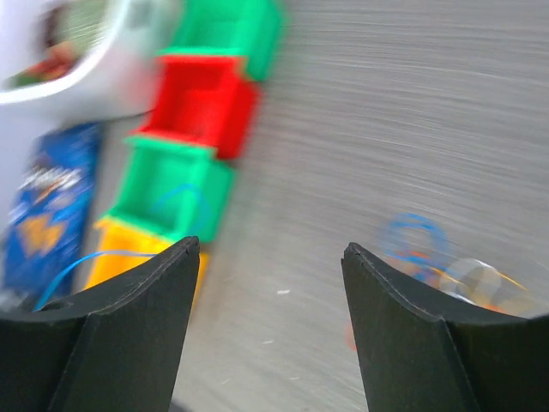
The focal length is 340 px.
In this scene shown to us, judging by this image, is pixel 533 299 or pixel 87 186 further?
pixel 87 186

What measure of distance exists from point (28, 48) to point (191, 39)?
34.7 cm

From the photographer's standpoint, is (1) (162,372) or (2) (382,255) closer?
(1) (162,372)

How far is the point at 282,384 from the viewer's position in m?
0.386

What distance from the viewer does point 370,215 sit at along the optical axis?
0.384 m

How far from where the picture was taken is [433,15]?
1.310ft

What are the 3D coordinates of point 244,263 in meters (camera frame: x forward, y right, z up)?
(0.437, -0.040, -0.076)

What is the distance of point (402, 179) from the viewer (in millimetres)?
377

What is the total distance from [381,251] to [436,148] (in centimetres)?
12.8

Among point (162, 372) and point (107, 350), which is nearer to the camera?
point (107, 350)

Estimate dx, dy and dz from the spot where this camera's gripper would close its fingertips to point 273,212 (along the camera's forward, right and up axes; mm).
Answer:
(286, -1, 9)

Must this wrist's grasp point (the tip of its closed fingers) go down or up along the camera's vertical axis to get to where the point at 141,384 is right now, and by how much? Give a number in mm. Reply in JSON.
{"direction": "down", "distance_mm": 29}

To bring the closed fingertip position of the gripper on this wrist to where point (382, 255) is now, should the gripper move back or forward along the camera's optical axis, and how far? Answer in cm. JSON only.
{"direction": "forward", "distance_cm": 22.0}

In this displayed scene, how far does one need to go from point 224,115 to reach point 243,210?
0.126 metres

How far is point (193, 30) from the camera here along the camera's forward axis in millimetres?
532

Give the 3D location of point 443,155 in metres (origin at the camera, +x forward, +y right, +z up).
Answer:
(0.364, 0.182, 0.054)

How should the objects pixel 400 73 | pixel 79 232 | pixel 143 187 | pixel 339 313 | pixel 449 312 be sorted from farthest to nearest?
pixel 79 232
pixel 143 187
pixel 400 73
pixel 339 313
pixel 449 312

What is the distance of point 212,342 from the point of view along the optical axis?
0.433m

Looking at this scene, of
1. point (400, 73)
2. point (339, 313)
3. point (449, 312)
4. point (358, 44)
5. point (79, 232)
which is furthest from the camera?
point (79, 232)

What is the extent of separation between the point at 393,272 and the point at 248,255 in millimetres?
344

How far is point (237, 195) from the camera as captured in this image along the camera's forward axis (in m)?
0.462

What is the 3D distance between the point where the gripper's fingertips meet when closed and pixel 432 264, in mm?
262

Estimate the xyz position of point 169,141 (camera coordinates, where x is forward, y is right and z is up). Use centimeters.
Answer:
(42.5, -13.5, 8.2)

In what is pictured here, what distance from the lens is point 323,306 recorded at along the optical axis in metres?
0.385

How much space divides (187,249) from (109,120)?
0.571 metres

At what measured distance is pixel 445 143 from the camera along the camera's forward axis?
36.6cm

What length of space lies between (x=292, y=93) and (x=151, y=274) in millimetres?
403
